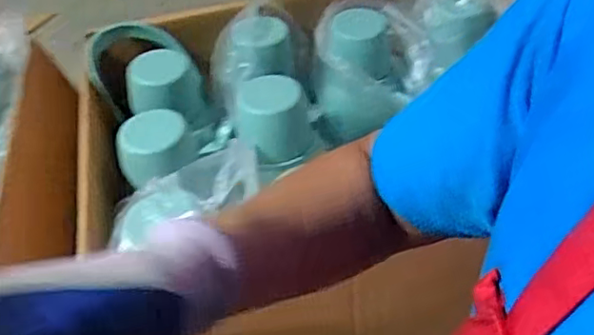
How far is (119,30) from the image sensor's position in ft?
3.006

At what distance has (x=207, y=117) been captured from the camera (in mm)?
923

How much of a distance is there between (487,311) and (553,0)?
0.153 metres

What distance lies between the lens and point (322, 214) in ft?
1.108

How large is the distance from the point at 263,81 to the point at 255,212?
0.520m

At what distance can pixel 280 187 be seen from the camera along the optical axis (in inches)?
13.62

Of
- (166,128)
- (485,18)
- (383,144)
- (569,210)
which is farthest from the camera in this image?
(485,18)

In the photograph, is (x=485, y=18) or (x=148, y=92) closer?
(x=148, y=92)

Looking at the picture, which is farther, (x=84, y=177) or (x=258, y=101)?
(x=84, y=177)

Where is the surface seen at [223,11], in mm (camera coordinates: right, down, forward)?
(-118, -248, 953)

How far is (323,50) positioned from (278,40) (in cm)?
7.2

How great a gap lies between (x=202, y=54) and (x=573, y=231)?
0.850 metres

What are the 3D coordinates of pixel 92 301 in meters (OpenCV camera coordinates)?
(-0.073, 0.048, 0.214)

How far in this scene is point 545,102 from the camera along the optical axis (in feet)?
0.829

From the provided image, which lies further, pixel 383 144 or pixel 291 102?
pixel 291 102

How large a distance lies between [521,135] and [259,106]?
1.762ft

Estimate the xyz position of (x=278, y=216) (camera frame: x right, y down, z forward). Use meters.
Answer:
(-0.010, 0.026, 0.317)

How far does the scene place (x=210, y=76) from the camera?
1021mm

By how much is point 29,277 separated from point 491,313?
21.5cm

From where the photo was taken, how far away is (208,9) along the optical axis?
0.945 meters

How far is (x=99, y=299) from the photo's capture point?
215 millimetres

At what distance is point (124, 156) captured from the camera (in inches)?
29.42

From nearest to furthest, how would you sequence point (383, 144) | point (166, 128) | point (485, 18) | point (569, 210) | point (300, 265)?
point (569, 210) → point (300, 265) → point (383, 144) → point (166, 128) → point (485, 18)
